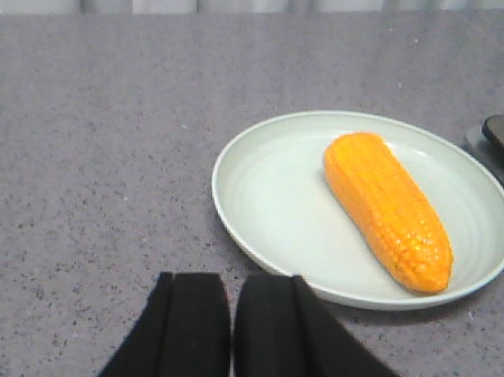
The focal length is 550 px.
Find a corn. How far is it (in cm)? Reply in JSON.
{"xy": [373, 187], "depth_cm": 34.6}
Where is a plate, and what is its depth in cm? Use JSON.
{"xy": [276, 208], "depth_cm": 38.1}
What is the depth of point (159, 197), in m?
0.39
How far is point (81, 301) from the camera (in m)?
0.32
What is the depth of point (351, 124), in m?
0.44
